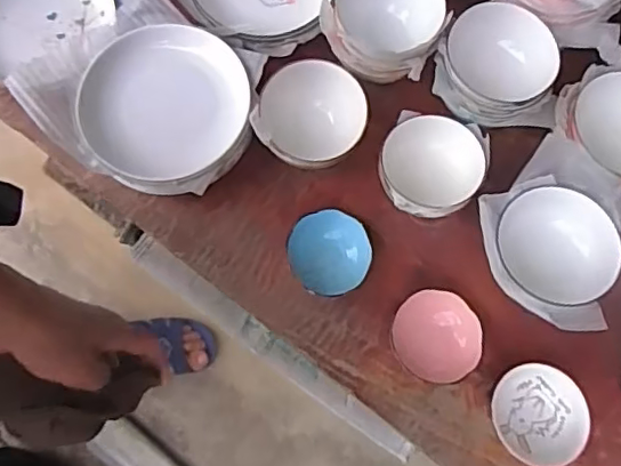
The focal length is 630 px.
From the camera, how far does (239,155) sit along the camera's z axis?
0.751m

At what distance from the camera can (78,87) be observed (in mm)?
728

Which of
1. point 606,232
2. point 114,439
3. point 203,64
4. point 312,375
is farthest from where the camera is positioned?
point 114,439

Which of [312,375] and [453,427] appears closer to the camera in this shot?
[453,427]

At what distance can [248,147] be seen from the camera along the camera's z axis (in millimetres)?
789

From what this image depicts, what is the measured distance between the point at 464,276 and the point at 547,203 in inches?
5.40

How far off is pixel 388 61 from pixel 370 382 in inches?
14.22

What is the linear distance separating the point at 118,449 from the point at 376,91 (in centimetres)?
76.3

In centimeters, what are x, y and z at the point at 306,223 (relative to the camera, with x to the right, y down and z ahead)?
(-0.5, -1.4, 74.1)

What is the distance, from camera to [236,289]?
0.758 m

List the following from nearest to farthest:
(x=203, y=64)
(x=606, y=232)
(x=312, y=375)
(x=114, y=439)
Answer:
(x=606, y=232) → (x=203, y=64) → (x=312, y=375) → (x=114, y=439)

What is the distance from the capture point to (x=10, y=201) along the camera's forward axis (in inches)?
18.42

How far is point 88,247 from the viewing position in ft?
4.257

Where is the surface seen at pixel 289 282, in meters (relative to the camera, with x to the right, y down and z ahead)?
(-0.025, 0.055, 0.758)

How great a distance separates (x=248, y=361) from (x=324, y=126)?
0.593 meters

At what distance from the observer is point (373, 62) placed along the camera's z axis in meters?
0.713

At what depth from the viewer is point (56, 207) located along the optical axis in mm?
1297

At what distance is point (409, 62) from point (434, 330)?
0.300 meters

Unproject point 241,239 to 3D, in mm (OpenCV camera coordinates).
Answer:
(-83, 4, 773)

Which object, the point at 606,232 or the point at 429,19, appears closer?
the point at 606,232

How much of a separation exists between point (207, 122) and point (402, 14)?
27.4cm

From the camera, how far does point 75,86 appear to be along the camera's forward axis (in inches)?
28.75

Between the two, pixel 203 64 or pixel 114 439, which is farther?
pixel 114 439
